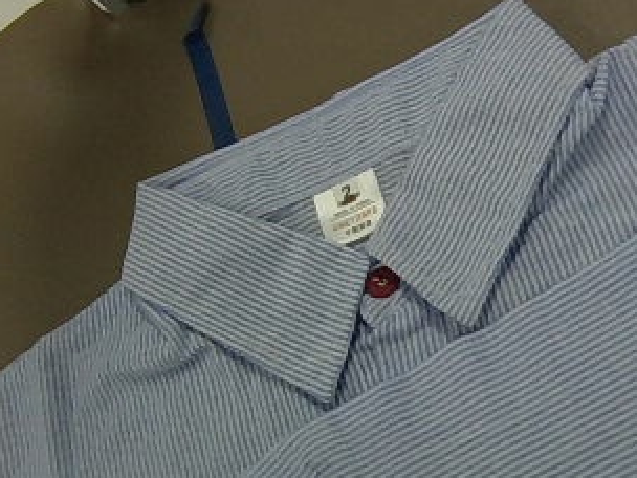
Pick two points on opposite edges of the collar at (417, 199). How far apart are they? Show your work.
Real span ≈ 15.6 cm
Opposite edges: (181, 319), (560, 127)
Apparent span = √((560 - 181)² + (319 - 127)²) = 425 px
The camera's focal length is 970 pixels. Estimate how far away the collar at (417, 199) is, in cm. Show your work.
Distance from the camera = focal length · real span / apparent span = 970 · 15.6 / 425 = 35.6 cm
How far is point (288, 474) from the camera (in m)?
0.336
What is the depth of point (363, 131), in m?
0.369
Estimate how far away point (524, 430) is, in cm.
31.3
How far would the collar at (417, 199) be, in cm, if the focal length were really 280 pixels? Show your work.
Distance from the camera = focal length · real span / apparent span = 280 · 15.6 / 425 = 10.3 cm
